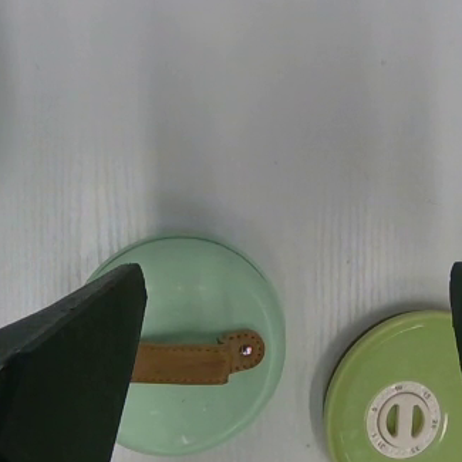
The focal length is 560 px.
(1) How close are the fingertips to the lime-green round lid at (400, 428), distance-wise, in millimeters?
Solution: 191
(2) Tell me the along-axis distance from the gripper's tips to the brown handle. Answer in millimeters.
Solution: 24
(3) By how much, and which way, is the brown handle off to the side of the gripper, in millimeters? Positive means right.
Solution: -61
